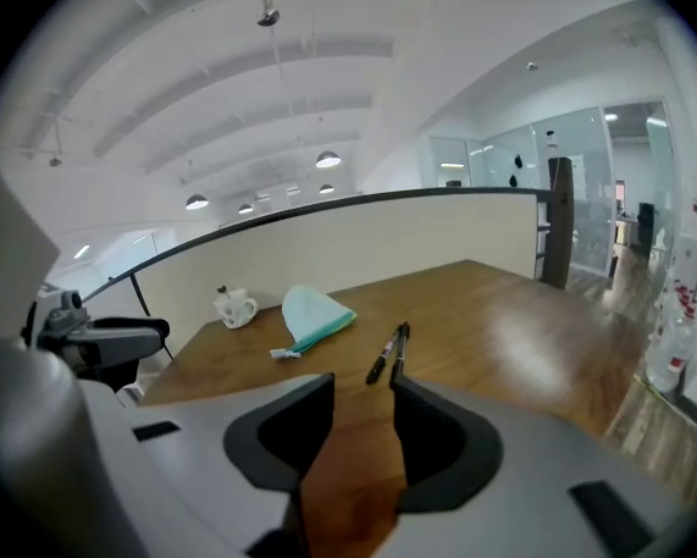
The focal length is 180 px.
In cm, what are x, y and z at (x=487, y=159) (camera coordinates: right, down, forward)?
(283.1, -252.5, 282.3)

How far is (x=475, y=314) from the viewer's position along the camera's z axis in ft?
1.020

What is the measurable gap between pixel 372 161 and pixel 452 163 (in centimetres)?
183.9

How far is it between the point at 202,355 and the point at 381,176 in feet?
14.772

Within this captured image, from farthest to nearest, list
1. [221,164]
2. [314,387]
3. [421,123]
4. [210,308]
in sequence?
[221,164]
[421,123]
[210,308]
[314,387]

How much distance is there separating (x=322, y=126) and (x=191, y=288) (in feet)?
14.452

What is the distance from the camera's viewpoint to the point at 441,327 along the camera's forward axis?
304 millimetres

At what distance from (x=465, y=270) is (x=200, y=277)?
860 millimetres

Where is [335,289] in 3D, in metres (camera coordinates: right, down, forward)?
(-0.043, 0.035, 0.587)

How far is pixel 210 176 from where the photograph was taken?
364.1cm

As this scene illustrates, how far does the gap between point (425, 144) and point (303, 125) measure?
2520 mm

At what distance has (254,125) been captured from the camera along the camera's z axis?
2.850 meters

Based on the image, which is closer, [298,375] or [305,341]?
[298,375]

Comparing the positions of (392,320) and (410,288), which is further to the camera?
(410,288)

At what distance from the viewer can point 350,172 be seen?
4.384m

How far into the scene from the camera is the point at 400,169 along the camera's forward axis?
10.484 feet

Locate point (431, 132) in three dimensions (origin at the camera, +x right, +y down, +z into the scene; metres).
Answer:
(1.500, -2.767, 2.720)

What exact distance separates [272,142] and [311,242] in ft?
14.444

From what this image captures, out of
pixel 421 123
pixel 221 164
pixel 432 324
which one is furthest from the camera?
pixel 221 164

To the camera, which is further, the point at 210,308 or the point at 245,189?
the point at 245,189

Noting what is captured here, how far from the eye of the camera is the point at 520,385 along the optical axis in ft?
0.491

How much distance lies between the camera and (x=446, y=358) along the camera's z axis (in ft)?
0.771

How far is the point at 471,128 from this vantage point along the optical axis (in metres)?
2.632
